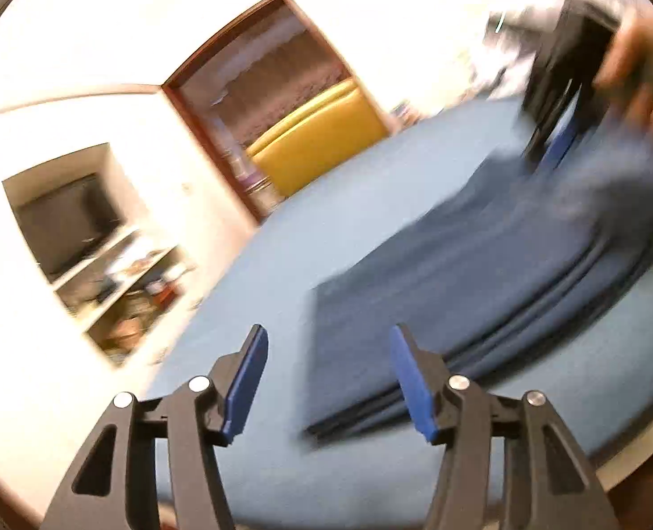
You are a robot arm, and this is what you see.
- the yellow chair at (317, 137) observed depth: 1.639 m.
- line length the light blue bed cover at (331, 482) to the yellow chair at (317, 137): 1.764 m.
- the surface at (265, 81) vs the light blue bed cover at (331, 482) nearer: The light blue bed cover at (331, 482).
- the surface at (455, 188) z distance from camera: 0.503 m.
- depth reading for the surface at (330, 79): 2.486 m.
